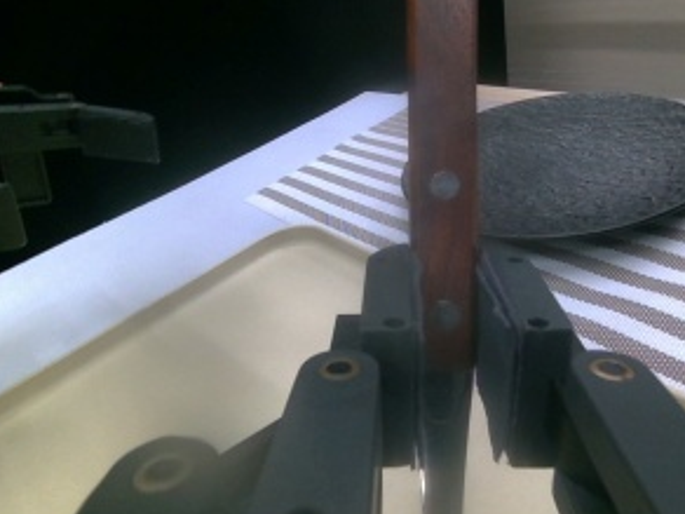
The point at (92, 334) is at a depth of thirty-five centimetres.
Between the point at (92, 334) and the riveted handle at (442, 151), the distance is thirty-three centimetres.
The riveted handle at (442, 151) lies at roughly nine centimetres from the camera.
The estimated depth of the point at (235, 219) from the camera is forty-three centimetres.
